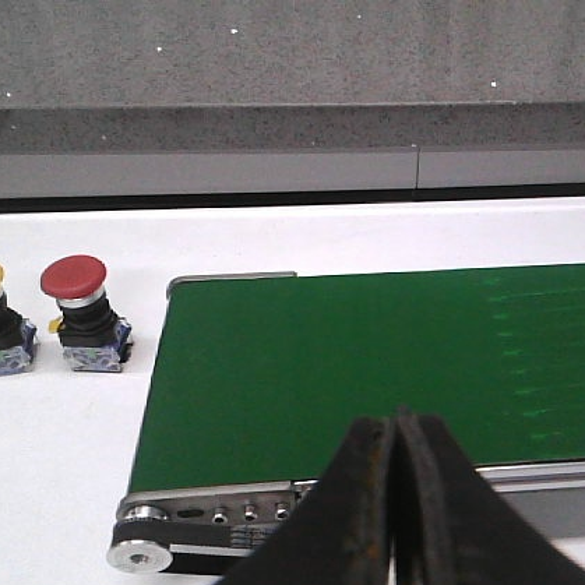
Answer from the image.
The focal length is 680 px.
Operator: narrower than 0.63 inches, the red button at pixel (71, 278)?
Robot: no
